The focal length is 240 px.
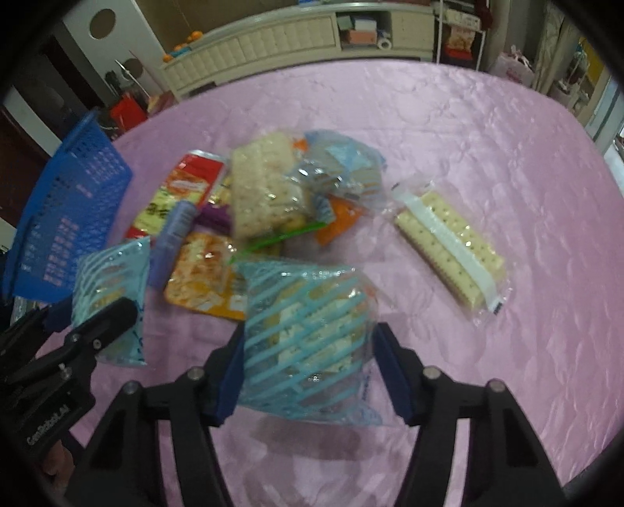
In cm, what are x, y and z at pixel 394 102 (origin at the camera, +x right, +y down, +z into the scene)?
(8.8, -17.4, 20.1)

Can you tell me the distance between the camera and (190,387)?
0.200 ft

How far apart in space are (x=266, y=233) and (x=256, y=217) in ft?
0.04

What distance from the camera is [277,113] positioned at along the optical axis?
22.4 cm

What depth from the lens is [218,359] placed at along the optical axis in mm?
77

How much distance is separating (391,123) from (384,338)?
0.20m

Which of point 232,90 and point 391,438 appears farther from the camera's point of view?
point 232,90

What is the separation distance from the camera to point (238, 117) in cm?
23.8

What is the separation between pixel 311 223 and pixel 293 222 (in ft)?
0.04

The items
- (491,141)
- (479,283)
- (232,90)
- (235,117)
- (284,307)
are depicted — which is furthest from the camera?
(232,90)

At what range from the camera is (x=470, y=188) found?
15.1 cm

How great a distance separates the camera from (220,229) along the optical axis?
17.2cm

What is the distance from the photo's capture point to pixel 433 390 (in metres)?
0.06

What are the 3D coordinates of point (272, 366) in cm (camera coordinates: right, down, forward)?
(-1.5, 3.8, 8.4)

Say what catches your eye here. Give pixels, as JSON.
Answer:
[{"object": "clear cracker pack", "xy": [449, 250]}, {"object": "blue mesh basket", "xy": [66, 218]}]

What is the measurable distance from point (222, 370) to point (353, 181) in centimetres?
12.1

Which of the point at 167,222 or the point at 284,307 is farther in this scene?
the point at 167,222

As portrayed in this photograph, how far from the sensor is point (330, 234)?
0.15 meters
